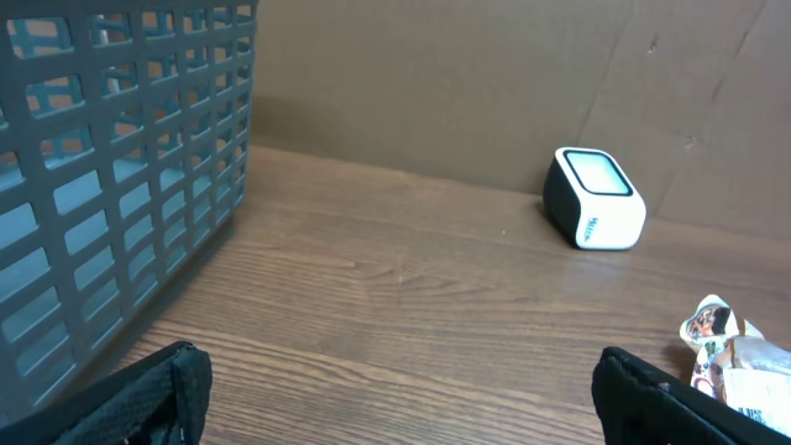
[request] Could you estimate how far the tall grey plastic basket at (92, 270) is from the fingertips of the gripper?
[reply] I estimate 21.2 centimetres.
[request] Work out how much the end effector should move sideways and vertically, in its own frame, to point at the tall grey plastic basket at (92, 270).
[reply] Go 17.0 centimetres left and 4.9 centimetres down.
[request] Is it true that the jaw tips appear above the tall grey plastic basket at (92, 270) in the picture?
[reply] No.
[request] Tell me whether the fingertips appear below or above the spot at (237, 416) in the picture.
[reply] In the picture, the fingertips are above the spot at (237, 416).
